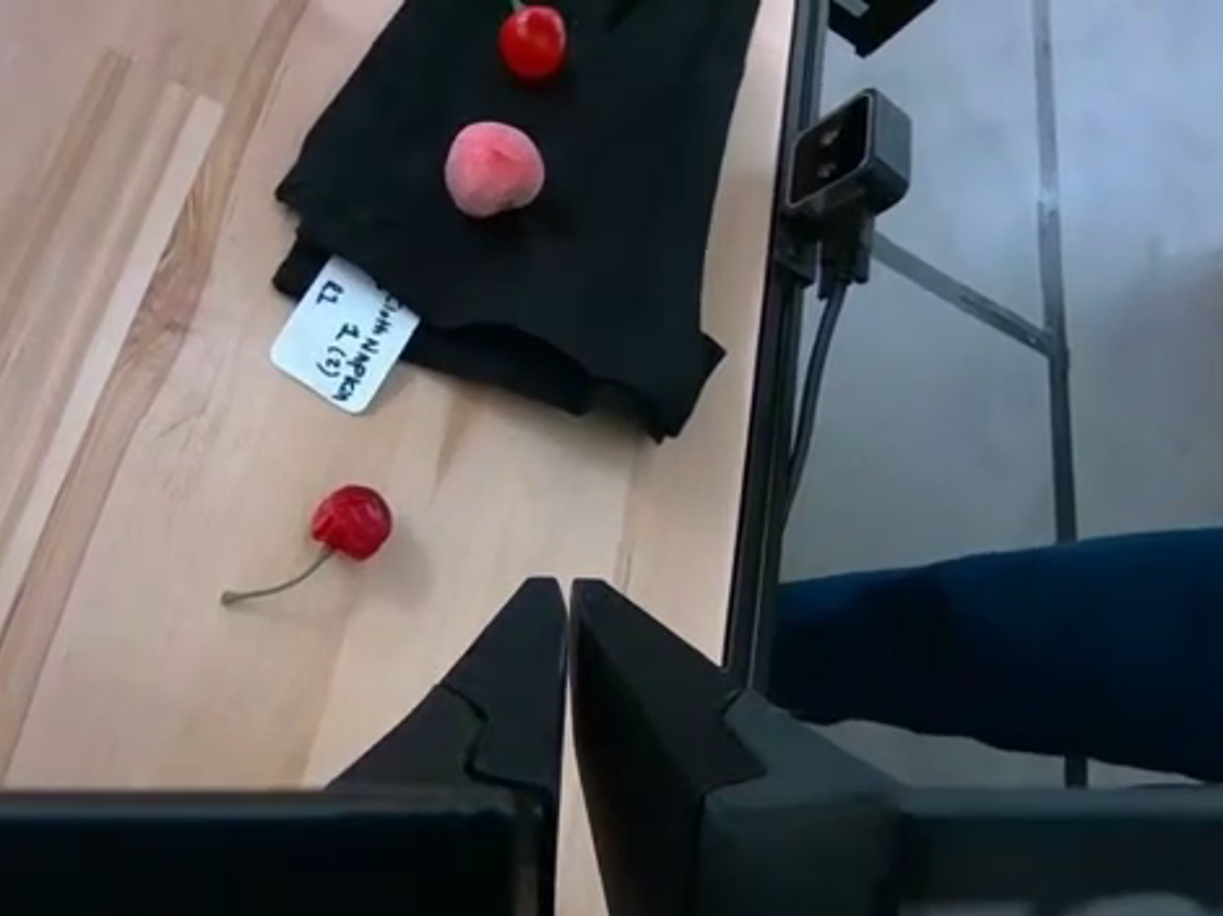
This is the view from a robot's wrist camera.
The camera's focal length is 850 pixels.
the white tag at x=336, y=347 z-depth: 0.278 meters
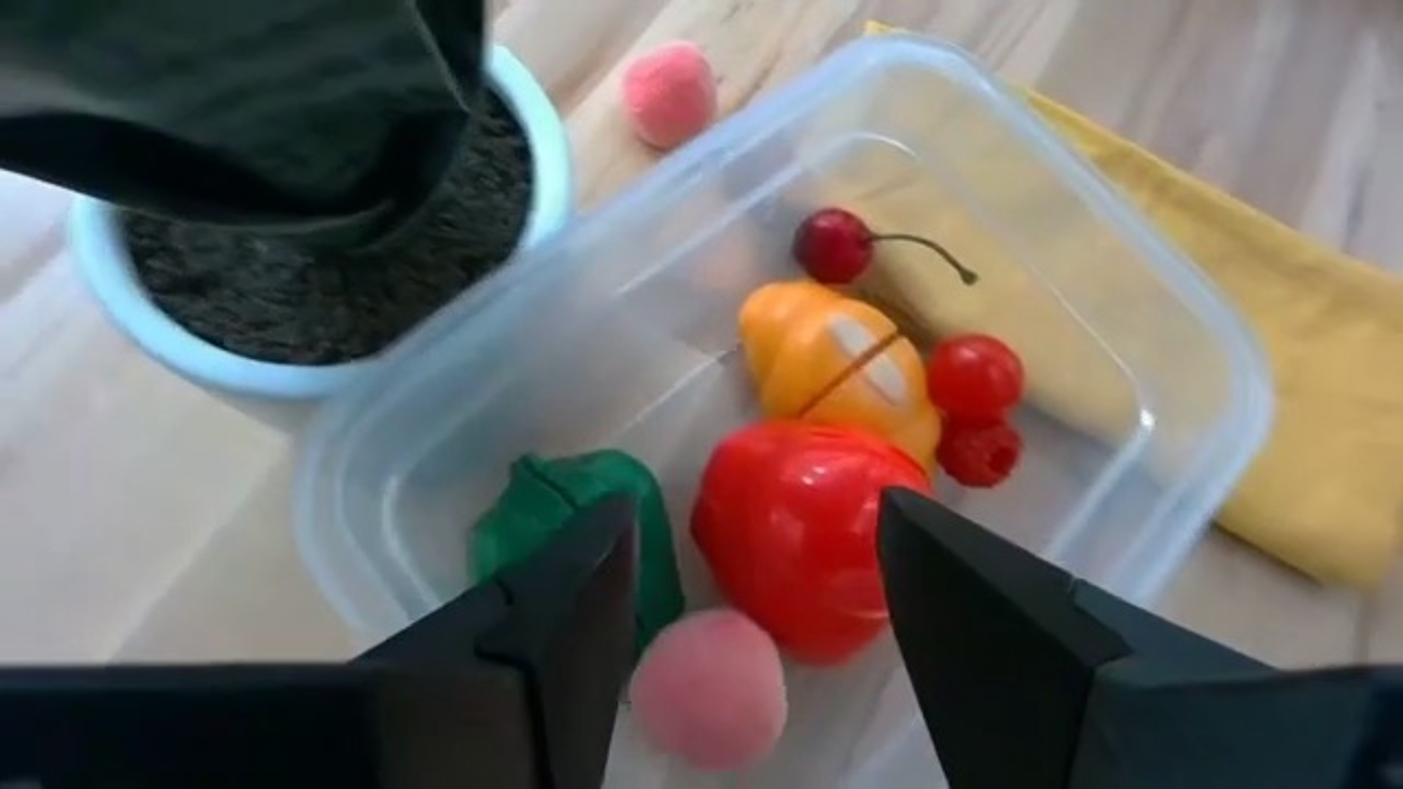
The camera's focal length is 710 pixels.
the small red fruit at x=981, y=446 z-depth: 0.199 meters
